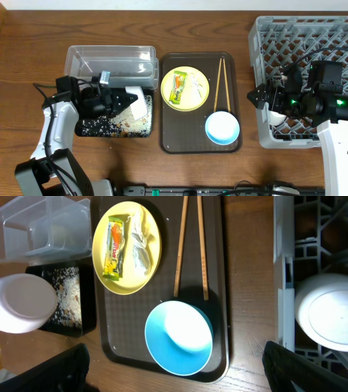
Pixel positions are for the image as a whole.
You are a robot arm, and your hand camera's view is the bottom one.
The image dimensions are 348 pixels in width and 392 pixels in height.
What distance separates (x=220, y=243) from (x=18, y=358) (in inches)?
34.03

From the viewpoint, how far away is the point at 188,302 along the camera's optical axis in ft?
1.03

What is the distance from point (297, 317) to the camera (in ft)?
0.53

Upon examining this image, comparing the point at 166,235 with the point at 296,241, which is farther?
the point at 166,235

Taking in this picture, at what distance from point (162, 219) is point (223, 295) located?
0.18m

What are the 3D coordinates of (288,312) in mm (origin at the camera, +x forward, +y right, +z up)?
(160, 106, -18)

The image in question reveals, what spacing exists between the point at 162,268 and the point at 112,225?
14.9 cm

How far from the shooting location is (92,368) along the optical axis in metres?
0.46

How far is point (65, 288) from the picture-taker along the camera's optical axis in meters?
0.50

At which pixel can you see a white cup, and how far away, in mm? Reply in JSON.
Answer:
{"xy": [321, 313], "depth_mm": 147}

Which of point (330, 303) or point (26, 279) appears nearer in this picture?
point (330, 303)

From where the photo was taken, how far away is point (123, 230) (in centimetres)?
36.6

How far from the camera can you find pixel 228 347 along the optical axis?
283mm

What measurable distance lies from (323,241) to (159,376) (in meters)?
0.35

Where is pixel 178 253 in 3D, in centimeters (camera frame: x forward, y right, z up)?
(31.3, 1.2, 7.0)

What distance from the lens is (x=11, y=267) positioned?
2.177ft

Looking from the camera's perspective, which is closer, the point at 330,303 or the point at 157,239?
the point at 330,303

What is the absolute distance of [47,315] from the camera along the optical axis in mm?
347
